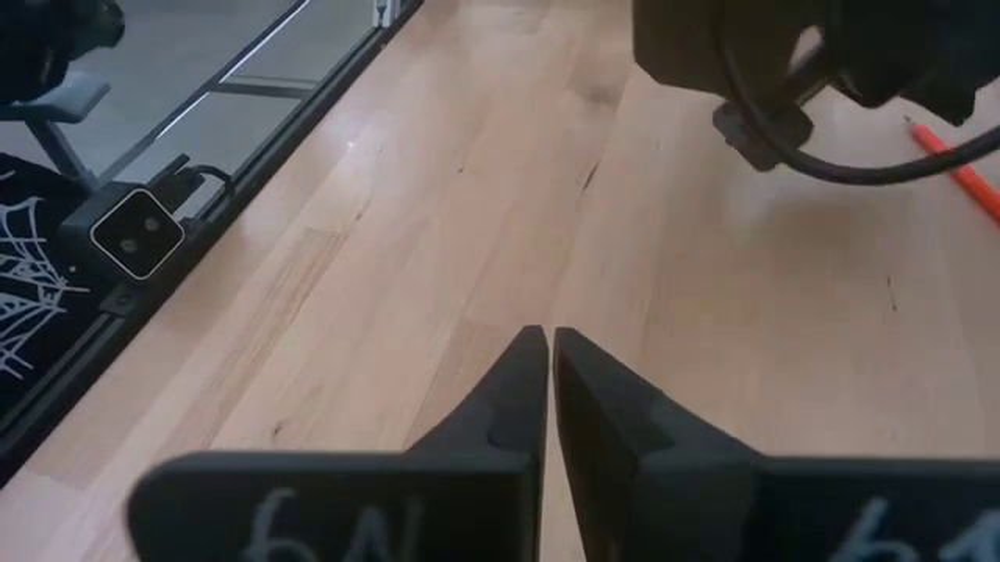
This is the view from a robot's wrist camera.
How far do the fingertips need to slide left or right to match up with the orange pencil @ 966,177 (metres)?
0.252 metres to the right
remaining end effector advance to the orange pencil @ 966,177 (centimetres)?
19.2 centimetres
